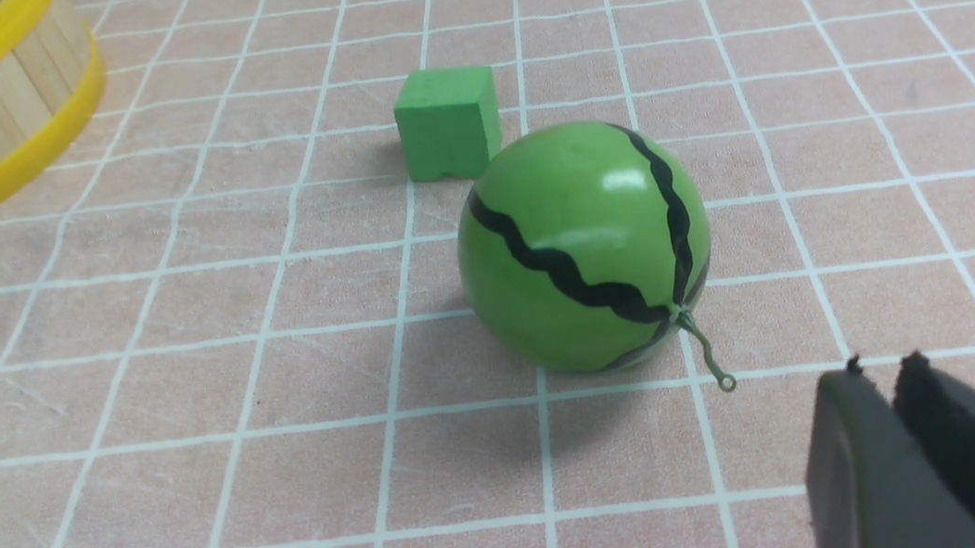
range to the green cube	12.8 inches
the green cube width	1.6 inches
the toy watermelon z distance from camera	8.9 inches
